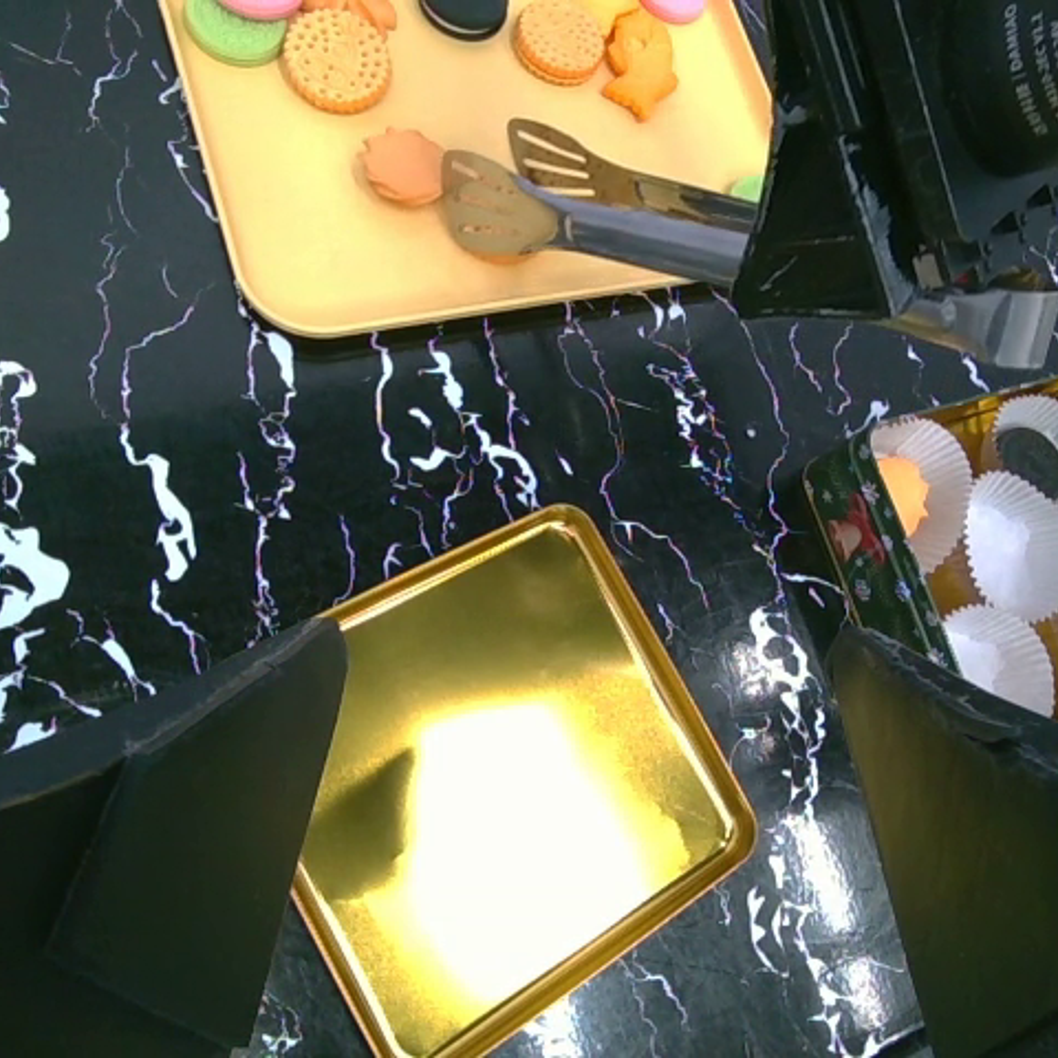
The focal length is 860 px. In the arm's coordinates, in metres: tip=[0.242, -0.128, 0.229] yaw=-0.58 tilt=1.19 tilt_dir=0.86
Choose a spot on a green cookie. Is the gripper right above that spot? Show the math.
Green cookie: at (241, 42)
Where the gripper would land: (422, 738)
Gap right in the image ≈ -0.108 m
Gap up in the image ≈ 0.308 m
Image right, in the arm's axes = (cos(yaw), sin(yaw)) = (cos(-0.58), sin(-0.58)) = (0.836, -0.548)
Image up, in the arm's axes = (-sin(yaw), cos(yaw)) = (0.548, 0.836)
Move = gap right × image right + gap up × image up = -0.108 × (0.836, -0.548) + 0.308 × (0.548, 0.836) = (0.078, 0.317) m
Goal = tip + move = (0.242, -0.128) + (0.078, 0.317) = (0.320, 0.189) m
Distance to move = √(0.078² + 0.317²) = 0.326 m
Lined up (within 0.02 m)? 0.326 ≥ 0.02, so no
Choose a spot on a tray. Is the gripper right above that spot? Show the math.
Tray: at (532, 799)
Where the gripper would land: (422, 738)
Gap right in the image ≈ 0.047 m
Gap up in the image ≈ -0.023 m
Image right, in the arm's axes = (cos(yaw), sin(yaw)) = (cos(-0.58), sin(-0.58)) = (0.836, -0.548)
Image up, in the arm's axes = (-sin(yaw), cos(yaw)) = (0.548, 0.836)
Move = gap right × image right + gap up × image up = 0.047 × (0.836, -0.548) + (-0.023) × (0.548, 0.836) = (0.027, -0.045) m
Goal = tip + move = (0.242, -0.128) + (0.027, -0.045) = (0.269, -0.173) m
Distance to move = √(0.027² + (-0.045)²) = 0.052 m
Lined up (within 0.02 m)? 0.052 ≥ 0.02, so no
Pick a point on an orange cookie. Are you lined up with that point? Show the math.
Orange cookie: at (336, 49)
Where the gripper would land: (422, 738)
Gap right in the image ≈ -0.066 m
Gap up in the image ≈ 0.313 m
Image right, in the arm's axes = (cos(yaw), sin(yaw)) = (cos(-0.58), sin(-0.58)) = (0.836, -0.548)
Image up, in the arm's axes = (-sin(yaw), cos(yaw)) = (0.548, 0.836)
Move = gap right × image right + gap up × image up = -0.066 × (0.836, -0.548) + 0.313 × (0.548, 0.836) = (0.116, 0.298) m
Goal = tip + move = (0.242, -0.128) + (0.116, 0.298) = (0.358, 0.170) m
Distance to move = √(0.116² + 0.298²) = 0.320 m
Lined up (within 0.02 m)? 0.320 ≥ 0.02, so no
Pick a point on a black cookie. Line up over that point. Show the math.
Black cookie: at (1030, 457)
Where the gripper would land: (422, 738)
Gap right in the image ≈ 0.313 m
Gap up in the image ≈ 0.159 m
Image right, in the arm's axes = (cos(yaw), sin(yaw)) = (cos(-0.58), sin(-0.58)) = (0.836, -0.548)
Image up, in the arm's axes = (-sin(yaw), cos(yaw)) = (0.548, 0.836)
Move = gap right × image right + gap up × image up = 0.313 × (0.836, -0.548) + 0.159 × (0.548, 0.836) = (0.349, -0.039) m
Goal = tip + move = (0.242, -0.128) + (0.349, -0.039) = (0.591, -0.167) m
Distance to move = √(0.349² + (-0.039)²) = 0.351 m
Lined up before the move (within 0.02 m)? 0.351 ≥ 0.02, so no
